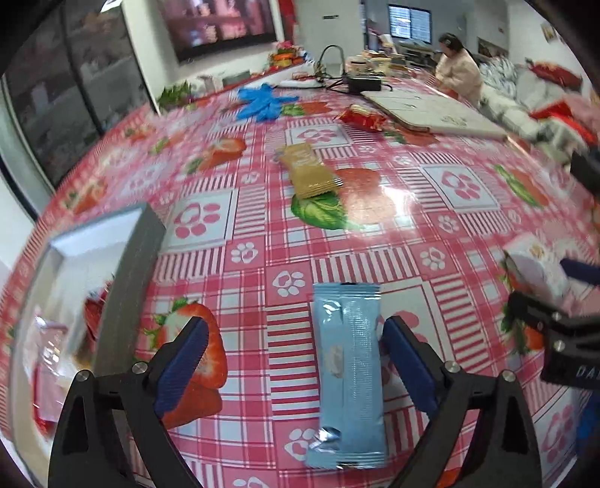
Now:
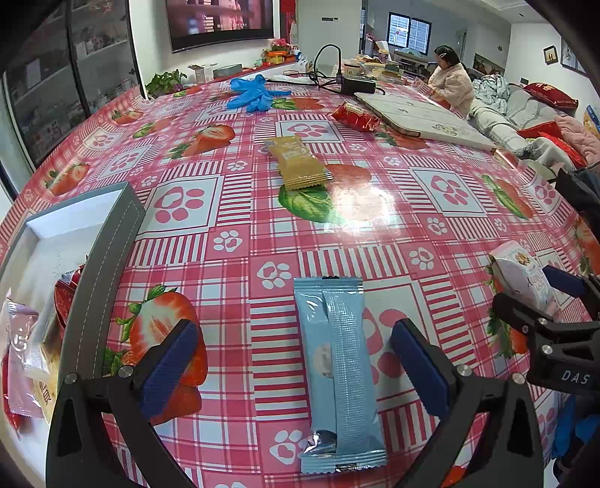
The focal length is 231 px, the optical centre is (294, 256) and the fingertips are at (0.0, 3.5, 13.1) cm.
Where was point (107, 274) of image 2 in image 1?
[133, 290]
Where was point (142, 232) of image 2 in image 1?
[164, 248]
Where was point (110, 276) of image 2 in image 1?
[136, 290]
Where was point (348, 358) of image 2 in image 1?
[359, 361]
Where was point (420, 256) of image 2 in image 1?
[431, 256]
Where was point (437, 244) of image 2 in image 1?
[448, 243]
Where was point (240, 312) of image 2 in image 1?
[257, 319]
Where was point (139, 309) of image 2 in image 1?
[164, 320]
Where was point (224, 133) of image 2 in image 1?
[236, 146]
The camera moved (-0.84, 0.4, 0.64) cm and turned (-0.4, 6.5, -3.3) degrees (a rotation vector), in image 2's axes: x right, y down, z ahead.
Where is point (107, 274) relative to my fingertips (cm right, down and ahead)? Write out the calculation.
In image 1: (133, 290)
Lens distortion: too large to triangulate
Depth: about 11.3 cm
Right of the camera: about -12.1 cm
Down from the camera: about 1.2 cm
Offset = (right, down, depth) - fingertips = (-12.1, 1.2, 11.3) - (0.0, 3.5, 13.1) = (-12.1, -2.3, -1.8) cm
Would the fingertips close on that exact spot? no
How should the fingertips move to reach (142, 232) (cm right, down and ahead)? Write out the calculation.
In image 1: (164, 248)
Lens distortion: too large to triangulate
Depth: about 14.9 cm
Right of the camera: about -11.7 cm
Down from the camera: about -1.9 cm
Offset = (right, down, depth) - fingertips = (-11.7, -1.9, 14.9) - (0.0, 3.5, 13.1) = (-11.7, -5.4, 1.8) cm
Would the fingertips close on that exact spot? no
